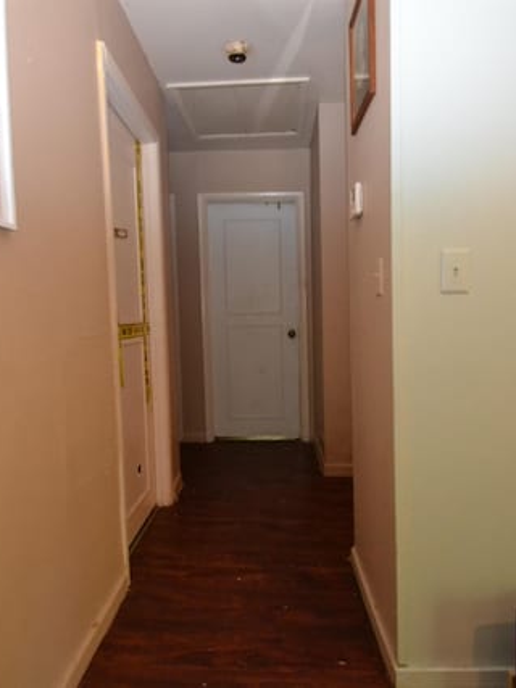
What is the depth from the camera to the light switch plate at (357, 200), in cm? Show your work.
Opposite edges: (357, 181), (357, 218)
True size parallel to the image plane ~ 13.9 cm
Size in pixels = 218 - 181 = 37 px
Focal length ~ 450 px
Depth = focal length * true size / size in pixels = 450 * 13.9 / 37 = 169.1 cm
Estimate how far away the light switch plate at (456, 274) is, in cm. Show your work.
Opposite edges: (455, 248), (455, 294)
True size parallel to the image plane ~ 12.6 cm
Size in pixels = 294 - 248 = 46 px
Depth = focal length * true size / size in pixels = 450 * 12.6 / 46 = 123.3 cm
